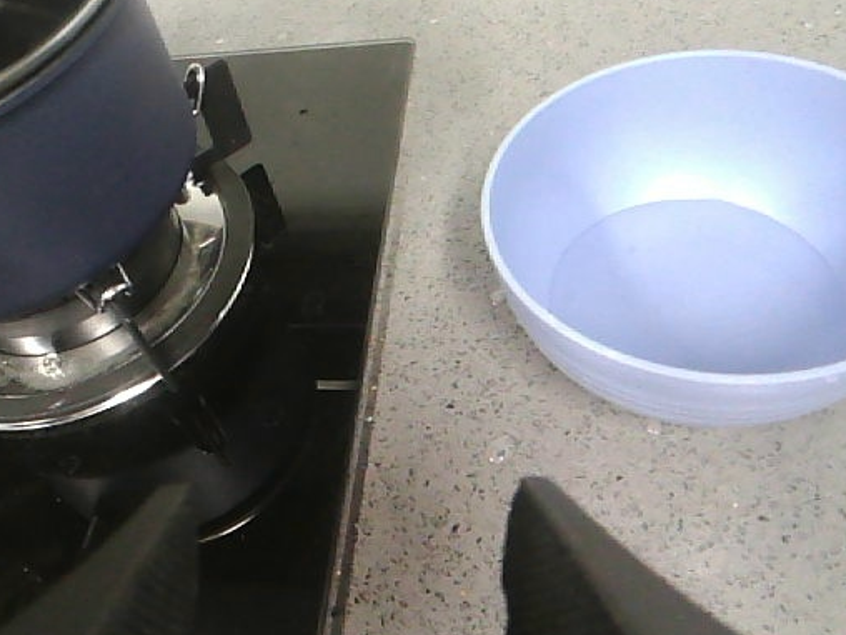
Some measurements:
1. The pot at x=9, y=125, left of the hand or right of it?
left
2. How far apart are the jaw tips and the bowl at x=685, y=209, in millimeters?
274 mm
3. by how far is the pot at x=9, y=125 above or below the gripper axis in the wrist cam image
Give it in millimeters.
up by 38 mm
